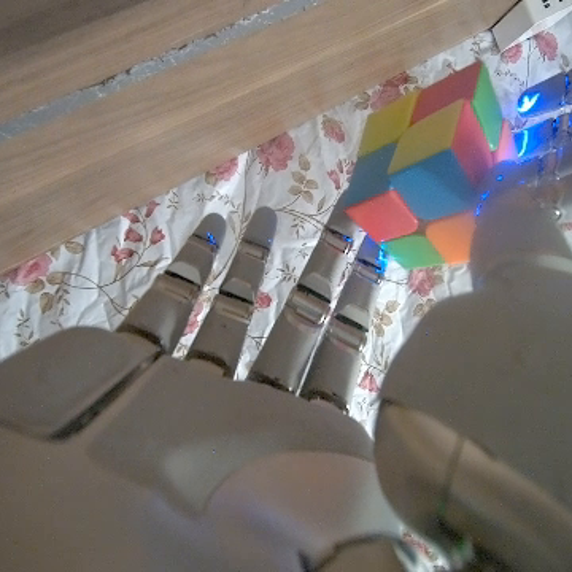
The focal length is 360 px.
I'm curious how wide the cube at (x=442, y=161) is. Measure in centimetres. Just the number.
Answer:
3.4
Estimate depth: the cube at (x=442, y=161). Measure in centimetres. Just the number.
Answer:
11.4
